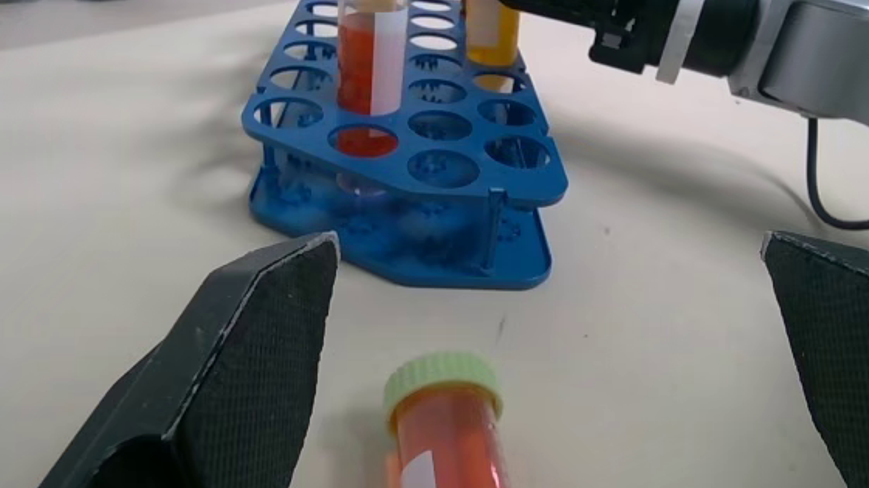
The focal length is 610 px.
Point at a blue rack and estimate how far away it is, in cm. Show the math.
Pixel: (449, 225)
Edge pixels: (241, 119), (558, 157)
Apparent size = √((558 - 241)² + (157 - 119)²) = 319 px
Real size ≈ 13.1 cm
Distance = focal length · real size / apparent size = 610 · 13.1 / 319 = 25.1 cm
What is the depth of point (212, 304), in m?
0.071
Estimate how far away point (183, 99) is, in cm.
34.2
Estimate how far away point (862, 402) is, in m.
0.076
